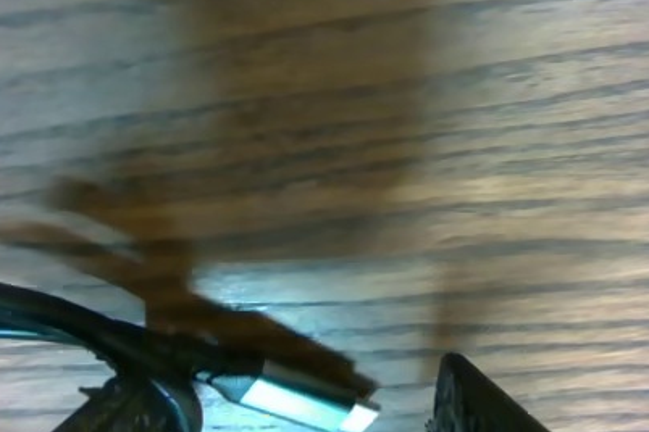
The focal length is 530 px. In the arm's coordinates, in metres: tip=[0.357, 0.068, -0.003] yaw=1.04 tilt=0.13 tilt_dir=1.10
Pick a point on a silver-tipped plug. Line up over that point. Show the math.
Silver-tipped plug: at (301, 397)
Going straight down, the gripper lands at: (314, 371)
Offset right in the image ≈ -0.003 m
Offset up in the image ≈ -0.004 m
Image right, in the arm's axes = (cos(yaw), sin(yaw)) = (cos(1.04), sin(1.04)) = (0.506, 0.862)
Image up, in the arm's axes = (-sin(yaw), cos(yaw)) = (-0.862, 0.506)
Move = offset right · image right + offset up · image up = -0.003 · (0.506, 0.862) + (-0.004) · (-0.862, 0.506) = (0.002, -0.005) m
New position = tip + move = (0.357, 0.068) + (0.002, -0.005) = (0.359, 0.063) m
Distance to move = √(0.002² + (-0.005)²) = 0.005 m
Lined up before the move (within 0.02 m)? 0.005 < 0.02, so yes
